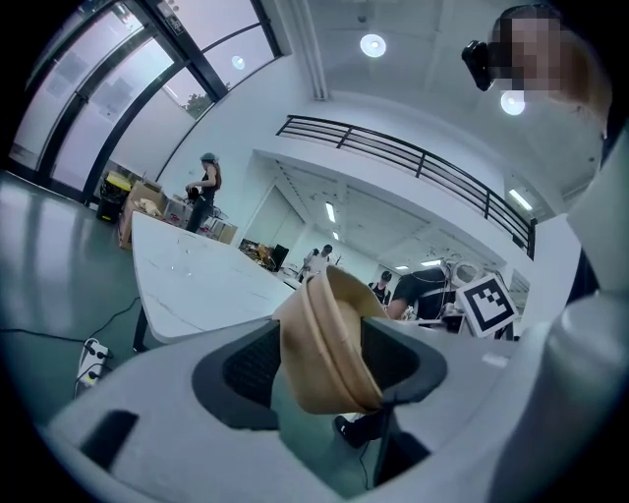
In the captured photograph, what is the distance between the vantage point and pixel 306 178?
3645 millimetres

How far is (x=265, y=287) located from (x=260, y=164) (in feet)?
11.828

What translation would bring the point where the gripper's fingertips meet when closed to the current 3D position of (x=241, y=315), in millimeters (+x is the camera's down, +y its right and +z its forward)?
(117, -203, 224)

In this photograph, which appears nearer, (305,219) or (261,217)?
(261,217)

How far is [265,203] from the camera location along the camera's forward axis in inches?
167.95

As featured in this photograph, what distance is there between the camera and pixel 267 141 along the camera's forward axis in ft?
9.013

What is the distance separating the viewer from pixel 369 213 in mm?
3659

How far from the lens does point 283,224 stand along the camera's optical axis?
5.523 m

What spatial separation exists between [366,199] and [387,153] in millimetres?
1076

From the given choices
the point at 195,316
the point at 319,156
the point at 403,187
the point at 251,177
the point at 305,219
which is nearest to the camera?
the point at 195,316

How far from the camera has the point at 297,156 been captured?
250.0cm

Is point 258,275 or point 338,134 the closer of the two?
point 258,275

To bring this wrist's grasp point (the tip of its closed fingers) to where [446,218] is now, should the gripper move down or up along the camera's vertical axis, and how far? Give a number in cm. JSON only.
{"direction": "up", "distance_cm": 51.2}

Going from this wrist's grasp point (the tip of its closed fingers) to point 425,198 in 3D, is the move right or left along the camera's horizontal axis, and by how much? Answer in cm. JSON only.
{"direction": "right", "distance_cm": 162.3}

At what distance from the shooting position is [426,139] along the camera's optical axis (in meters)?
2.262

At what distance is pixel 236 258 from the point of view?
0.794 metres

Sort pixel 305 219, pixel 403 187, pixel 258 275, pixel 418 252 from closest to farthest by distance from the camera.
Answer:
1. pixel 258 275
2. pixel 403 187
3. pixel 418 252
4. pixel 305 219

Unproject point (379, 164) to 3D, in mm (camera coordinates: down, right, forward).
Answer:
(-1387, 1012, 2145)

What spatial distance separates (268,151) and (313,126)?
1211 mm

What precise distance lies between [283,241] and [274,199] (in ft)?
6.196

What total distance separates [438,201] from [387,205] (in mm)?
1121

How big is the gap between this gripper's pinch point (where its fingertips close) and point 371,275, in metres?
6.427

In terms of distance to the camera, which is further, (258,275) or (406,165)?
(406,165)

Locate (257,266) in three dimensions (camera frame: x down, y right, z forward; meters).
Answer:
(0.113, -0.385, 0.892)

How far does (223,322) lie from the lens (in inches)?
10.66

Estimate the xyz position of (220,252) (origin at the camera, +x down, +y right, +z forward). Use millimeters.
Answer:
(22, -529, 721)

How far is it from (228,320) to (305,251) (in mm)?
6384
